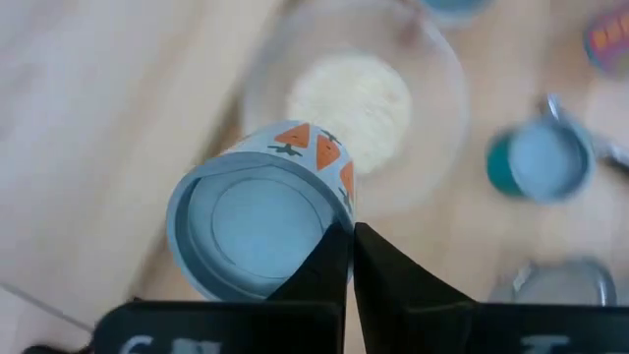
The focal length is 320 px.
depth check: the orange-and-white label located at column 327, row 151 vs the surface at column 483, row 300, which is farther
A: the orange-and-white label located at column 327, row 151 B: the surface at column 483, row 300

B: the surface at column 483, row 300

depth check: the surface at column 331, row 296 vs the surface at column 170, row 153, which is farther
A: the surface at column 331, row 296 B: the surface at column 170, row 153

B: the surface at column 170, row 153

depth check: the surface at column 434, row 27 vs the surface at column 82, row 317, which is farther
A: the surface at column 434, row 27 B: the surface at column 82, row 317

A: the surface at column 434, row 27

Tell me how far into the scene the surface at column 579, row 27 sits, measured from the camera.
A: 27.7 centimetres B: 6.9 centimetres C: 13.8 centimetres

A: 27.7 centimetres

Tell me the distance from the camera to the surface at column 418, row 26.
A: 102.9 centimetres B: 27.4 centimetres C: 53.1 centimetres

B: 27.4 centimetres

